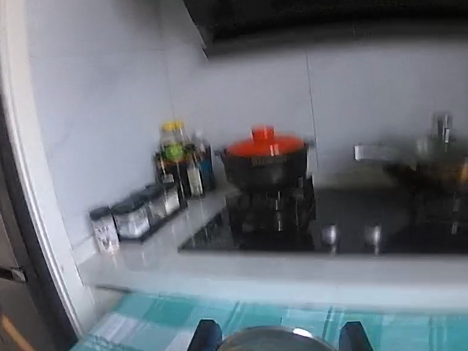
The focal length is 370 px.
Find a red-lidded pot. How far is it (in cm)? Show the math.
Position in the image: (267, 161)
Edge pixels: (220, 158), (307, 158)
Size in pixels = 307 - 220 = 87 px
True size ≈ 21.0 cm
Depth = focal length · true size / size in pixels = 370 · 21.0 / 87 = 89.3 cm
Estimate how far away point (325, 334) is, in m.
0.584
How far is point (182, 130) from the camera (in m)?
1.166
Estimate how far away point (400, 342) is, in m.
0.540
